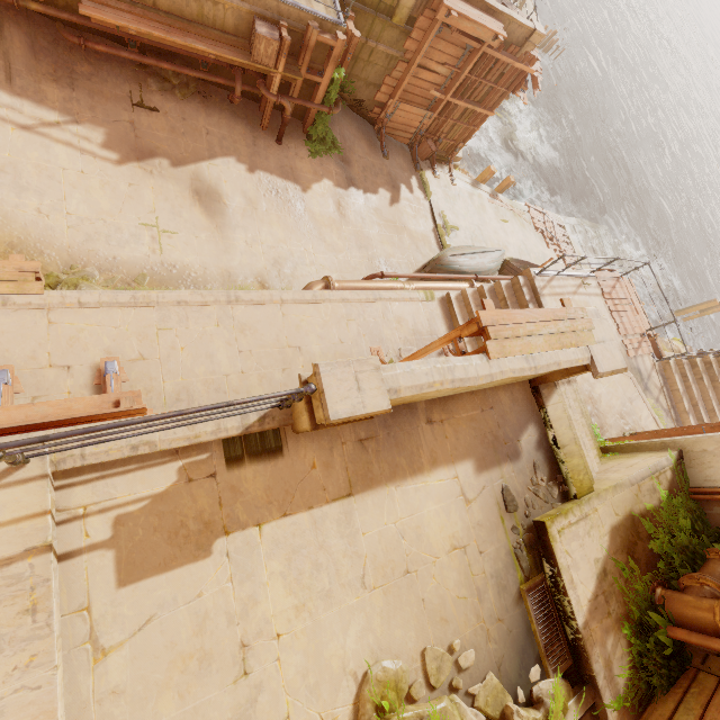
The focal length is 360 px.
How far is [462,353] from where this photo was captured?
4844 millimetres

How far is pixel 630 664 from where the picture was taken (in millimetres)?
4930

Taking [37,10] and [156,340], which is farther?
[37,10]

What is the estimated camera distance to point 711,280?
39219 mm

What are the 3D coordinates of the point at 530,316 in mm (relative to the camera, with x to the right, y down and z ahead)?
(2243, -570, 4738)

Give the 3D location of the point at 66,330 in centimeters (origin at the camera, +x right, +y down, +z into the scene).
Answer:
(-511, -52, 628)

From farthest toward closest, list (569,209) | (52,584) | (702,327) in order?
(702,327)
(569,209)
(52,584)

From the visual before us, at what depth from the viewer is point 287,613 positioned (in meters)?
3.46

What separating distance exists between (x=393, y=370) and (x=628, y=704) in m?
5.40

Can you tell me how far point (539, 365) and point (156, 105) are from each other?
10.8m

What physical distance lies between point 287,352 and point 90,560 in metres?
5.42

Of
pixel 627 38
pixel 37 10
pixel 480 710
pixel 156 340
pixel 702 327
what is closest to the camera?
pixel 480 710

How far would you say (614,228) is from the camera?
105ft

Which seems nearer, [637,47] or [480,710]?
[480,710]

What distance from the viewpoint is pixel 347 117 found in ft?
43.2

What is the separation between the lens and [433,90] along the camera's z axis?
1338 cm

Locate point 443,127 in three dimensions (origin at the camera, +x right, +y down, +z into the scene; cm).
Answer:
(361, -1000, 1549)

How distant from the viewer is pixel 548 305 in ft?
35.3

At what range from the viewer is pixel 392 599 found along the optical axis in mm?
3951

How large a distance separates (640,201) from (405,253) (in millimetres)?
37833

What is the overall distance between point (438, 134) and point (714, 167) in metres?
68.4

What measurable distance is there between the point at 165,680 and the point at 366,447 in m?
2.68
